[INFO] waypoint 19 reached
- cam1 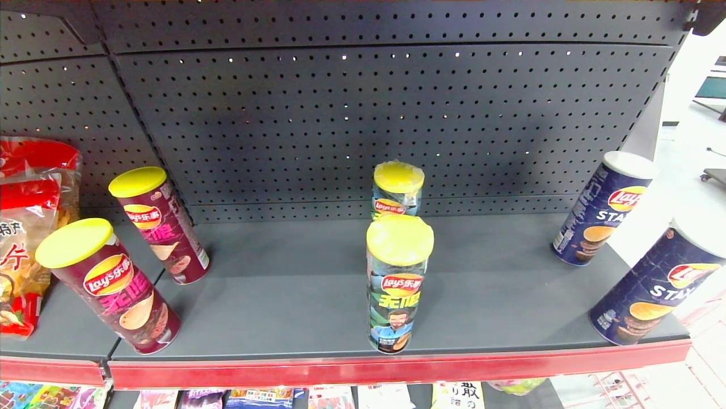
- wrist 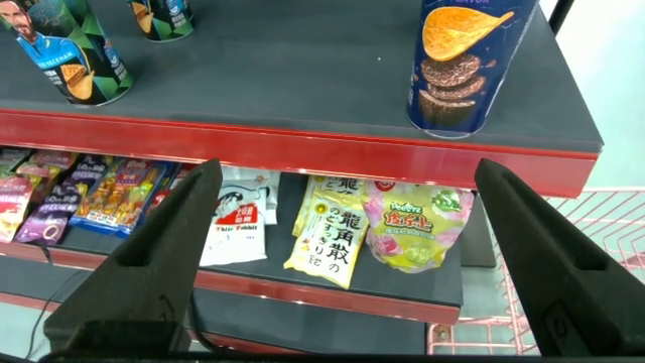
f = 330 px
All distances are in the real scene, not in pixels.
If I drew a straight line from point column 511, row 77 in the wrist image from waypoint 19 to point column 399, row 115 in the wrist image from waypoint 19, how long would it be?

Looks like 4.6 inches.

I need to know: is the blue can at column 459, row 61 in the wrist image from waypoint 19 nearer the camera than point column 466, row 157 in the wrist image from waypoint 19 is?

Yes.

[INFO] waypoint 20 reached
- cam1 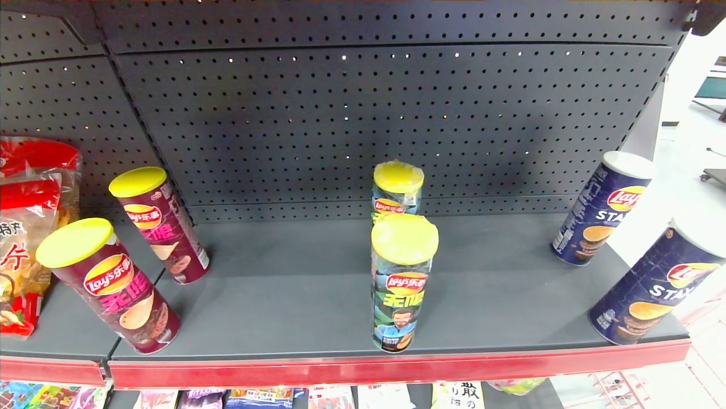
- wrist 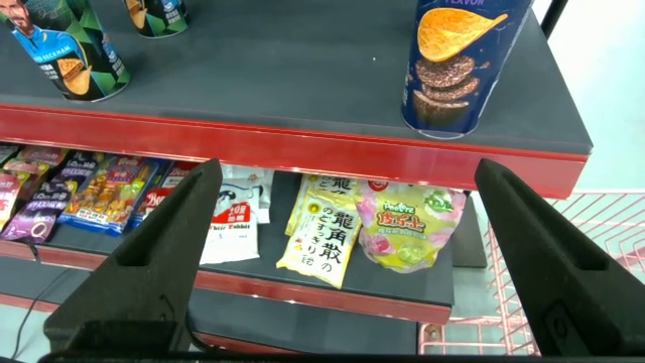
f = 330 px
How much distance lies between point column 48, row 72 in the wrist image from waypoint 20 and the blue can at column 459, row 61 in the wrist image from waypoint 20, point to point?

~13.0 inches

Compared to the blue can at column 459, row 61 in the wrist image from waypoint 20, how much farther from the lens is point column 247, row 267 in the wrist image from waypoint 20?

16.4 inches.

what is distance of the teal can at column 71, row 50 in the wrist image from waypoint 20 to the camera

It's about 10.9 inches away.

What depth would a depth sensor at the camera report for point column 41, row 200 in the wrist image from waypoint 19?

Around 30.7 inches.

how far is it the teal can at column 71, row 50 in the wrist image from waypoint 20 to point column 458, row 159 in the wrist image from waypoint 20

I'd say 13.2 inches.

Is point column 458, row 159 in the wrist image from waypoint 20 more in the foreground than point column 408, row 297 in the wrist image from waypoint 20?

Yes.

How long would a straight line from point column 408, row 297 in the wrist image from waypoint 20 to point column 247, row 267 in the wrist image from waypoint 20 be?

I'd say 11.8 inches.

